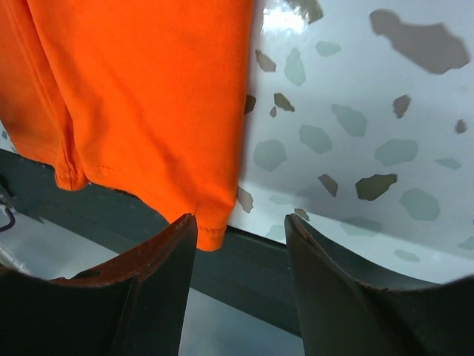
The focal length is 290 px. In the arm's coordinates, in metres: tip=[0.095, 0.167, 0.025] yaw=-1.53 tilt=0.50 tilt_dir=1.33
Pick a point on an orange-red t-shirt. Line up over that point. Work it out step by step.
Orange-red t-shirt: at (122, 94)
Spot straight below the gripper: (258, 190)
Error right in the picture ≈ -0.079 m
Error up in the picture ≈ 0.044 m
Picture right, in the arm's axes = (cos(yaw), sin(yaw)) = (cos(-1.53), sin(-1.53)) = (0.041, -0.999)
Picture up, in the arm's axes = (-sin(yaw), cos(yaw)) = (0.999, 0.041)
Move = error right × picture right + error up × picture up = -0.079 × (0.041, -0.999) + 0.044 × (0.999, 0.041) = (0.041, 0.081) m
Target = tip + move = (0.095, 0.167) + (0.041, 0.081) = (0.136, 0.248) m
Distance to move = √(0.041² + 0.081²) = 0.091 m
Lined up before moving (within 0.02 m)? 0.091 ≥ 0.02, so no
